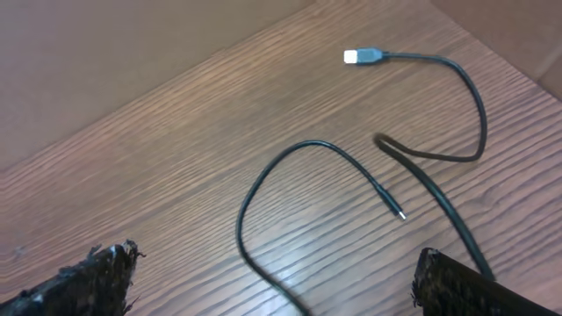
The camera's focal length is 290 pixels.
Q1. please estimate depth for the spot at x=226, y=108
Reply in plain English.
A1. Along the camera's viewing axis, the spot at x=226, y=108 is 34.4 centimetres out.

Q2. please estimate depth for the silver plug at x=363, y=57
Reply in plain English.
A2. Along the camera's viewing axis, the silver plug at x=363, y=57 is 32.2 centimetres out.

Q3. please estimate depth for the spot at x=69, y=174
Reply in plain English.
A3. Along the camera's viewing axis, the spot at x=69, y=174 is 35.7 centimetres out.

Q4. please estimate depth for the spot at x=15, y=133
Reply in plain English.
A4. Along the camera's viewing axis, the spot at x=15, y=133 is 35.2 centimetres out.

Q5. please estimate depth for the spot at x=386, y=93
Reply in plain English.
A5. Along the camera's viewing axis, the spot at x=386, y=93 is 30.3 centimetres out.

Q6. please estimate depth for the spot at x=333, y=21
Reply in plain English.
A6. Along the camera's viewing axis, the spot at x=333, y=21 is 36.3 centimetres out.

